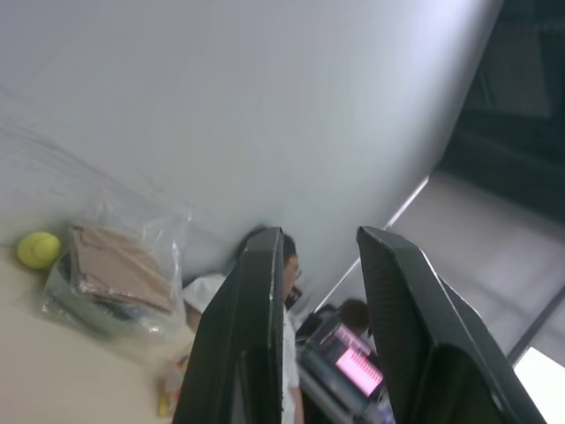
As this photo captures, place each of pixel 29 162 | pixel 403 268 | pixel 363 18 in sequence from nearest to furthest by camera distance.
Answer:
pixel 403 268 → pixel 29 162 → pixel 363 18

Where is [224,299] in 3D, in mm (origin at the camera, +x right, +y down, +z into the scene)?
(-12, 17, 70)

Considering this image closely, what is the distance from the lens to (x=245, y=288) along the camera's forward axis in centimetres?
6.8

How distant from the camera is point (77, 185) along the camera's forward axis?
1.846ft

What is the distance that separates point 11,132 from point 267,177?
22.90 inches

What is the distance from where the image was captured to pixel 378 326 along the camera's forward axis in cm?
8.6

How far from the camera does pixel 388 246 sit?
3.20 inches

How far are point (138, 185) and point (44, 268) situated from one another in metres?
0.207

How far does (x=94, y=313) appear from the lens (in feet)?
1.672

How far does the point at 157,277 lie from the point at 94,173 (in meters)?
0.212

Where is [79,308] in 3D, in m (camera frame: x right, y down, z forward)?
(-0.295, 0.138, 0.499)

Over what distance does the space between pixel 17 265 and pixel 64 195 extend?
123 millimetres

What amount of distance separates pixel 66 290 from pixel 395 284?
0.539 meters

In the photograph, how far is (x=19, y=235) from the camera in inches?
20.83

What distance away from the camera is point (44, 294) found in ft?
1.633

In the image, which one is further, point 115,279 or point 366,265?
point 115,279

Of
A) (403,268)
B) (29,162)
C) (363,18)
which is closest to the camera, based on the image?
(403,268)

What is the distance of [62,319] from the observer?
0.494 m

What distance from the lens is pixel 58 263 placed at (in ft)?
1.678

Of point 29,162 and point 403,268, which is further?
point 29,162

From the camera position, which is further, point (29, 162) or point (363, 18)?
point (363, 18)

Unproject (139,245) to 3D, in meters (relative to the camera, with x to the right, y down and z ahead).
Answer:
(-0.278, 0.061, 0.673)
